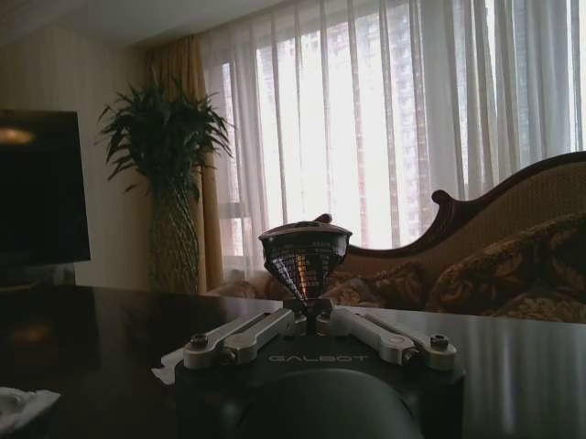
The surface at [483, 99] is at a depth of 1.92 m.
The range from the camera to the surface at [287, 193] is 2.48 m.
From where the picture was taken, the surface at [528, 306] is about 1.04 m away.
